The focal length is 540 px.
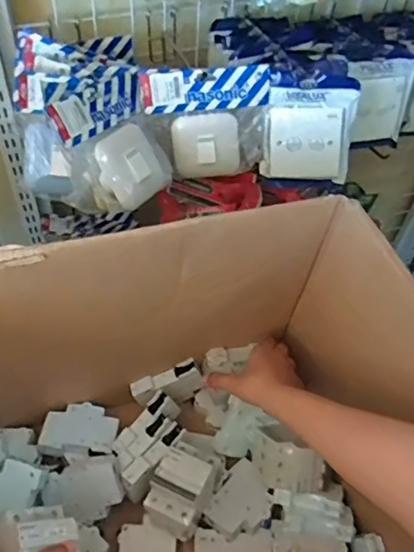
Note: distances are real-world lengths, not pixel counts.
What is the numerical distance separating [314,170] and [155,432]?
0.36 metres

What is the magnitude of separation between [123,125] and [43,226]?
36.3 cm

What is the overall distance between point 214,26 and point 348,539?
2.184 feet

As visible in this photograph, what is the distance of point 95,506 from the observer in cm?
57.1

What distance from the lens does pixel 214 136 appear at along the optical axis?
2.132 ft

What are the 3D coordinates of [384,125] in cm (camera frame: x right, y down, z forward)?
(24.7, -21.0, 74.7)

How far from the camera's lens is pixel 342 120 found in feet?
2.06

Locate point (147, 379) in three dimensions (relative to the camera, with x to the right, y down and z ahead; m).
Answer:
(-0.073, 0.127, 0.653)

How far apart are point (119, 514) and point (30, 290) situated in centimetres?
29.6

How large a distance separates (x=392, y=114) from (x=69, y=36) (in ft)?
1.48

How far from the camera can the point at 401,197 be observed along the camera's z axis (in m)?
1.32

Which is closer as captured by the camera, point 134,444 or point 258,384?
point 258,384

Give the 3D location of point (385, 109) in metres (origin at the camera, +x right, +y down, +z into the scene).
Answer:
(0.244, -0.226, 0.731)

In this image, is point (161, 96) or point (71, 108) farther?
point (161, 96)

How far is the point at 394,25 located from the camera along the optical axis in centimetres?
79.8

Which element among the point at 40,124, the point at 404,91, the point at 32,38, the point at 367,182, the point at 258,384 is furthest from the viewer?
the point at 367,182

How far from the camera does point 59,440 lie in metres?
0.62

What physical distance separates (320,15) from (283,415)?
2.059 feet

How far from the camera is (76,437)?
0.63 metres

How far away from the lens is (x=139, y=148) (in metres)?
0.60

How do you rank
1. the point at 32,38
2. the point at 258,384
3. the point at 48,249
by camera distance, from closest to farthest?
the point at 48,249
the point at 258,384
the point at 32,38

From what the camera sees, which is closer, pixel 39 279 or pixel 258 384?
pixel 39 279

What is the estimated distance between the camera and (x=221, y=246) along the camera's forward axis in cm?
49.6
